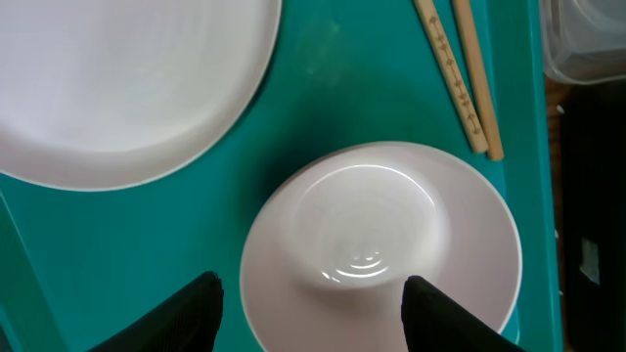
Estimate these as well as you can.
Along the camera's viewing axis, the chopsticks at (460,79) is 15.7 centimeters out.
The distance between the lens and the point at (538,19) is 14.7 centimeters.
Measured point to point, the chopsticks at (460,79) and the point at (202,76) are 12.7 centimeters apart.
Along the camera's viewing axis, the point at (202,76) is 15.5 centimeters out.
